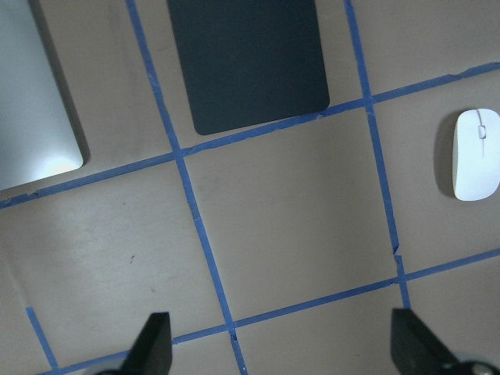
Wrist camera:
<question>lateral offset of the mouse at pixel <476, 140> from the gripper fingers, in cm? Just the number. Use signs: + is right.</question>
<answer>25.3</answer>
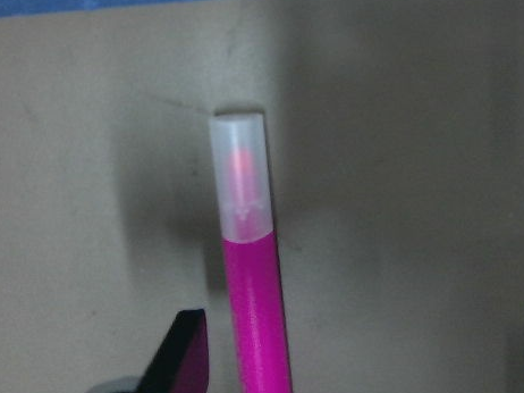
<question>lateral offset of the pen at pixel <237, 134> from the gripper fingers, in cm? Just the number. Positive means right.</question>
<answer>-3.7</answer>
